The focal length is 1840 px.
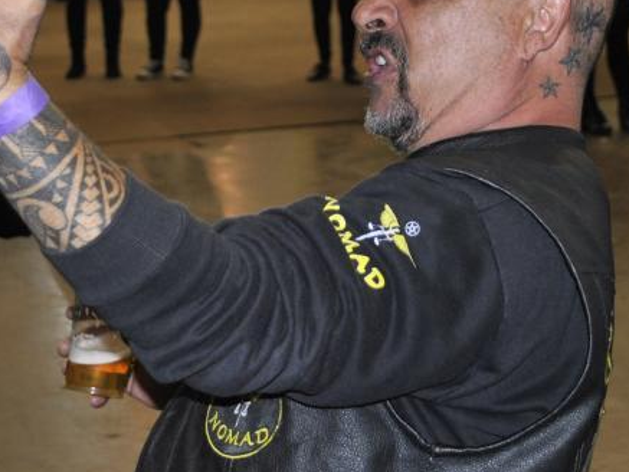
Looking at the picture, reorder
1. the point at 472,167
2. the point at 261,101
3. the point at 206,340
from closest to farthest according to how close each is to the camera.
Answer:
the point at 206,340
the point at 472,167
the point at 261,101

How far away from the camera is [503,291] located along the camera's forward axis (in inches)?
68.3

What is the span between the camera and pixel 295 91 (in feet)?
36.9

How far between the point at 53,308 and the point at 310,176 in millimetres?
2260

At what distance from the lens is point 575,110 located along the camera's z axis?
2.00 metres

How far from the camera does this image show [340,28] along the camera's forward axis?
1217 cm

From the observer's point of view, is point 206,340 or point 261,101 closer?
point 206,340

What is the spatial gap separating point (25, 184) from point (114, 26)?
33.9ft

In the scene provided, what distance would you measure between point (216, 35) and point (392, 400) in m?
12.3

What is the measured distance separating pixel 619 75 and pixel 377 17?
7.94 m

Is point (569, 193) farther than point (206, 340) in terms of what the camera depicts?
Yes

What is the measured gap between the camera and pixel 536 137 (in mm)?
1932

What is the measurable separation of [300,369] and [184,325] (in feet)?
0.38

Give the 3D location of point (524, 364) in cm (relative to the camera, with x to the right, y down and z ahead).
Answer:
(20, 12, 179)

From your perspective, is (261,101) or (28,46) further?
(261,101)

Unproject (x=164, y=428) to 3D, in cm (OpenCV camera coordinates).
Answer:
(-17, 21, 205)

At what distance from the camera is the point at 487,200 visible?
1763mm

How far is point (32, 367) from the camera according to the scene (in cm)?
610

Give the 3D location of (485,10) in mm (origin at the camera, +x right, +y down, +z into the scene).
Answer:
(181, -237, 1932)

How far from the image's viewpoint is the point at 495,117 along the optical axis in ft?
6.37

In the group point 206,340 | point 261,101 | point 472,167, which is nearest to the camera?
point 206,340

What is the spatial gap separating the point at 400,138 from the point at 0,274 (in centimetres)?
550

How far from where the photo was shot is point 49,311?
266 inches
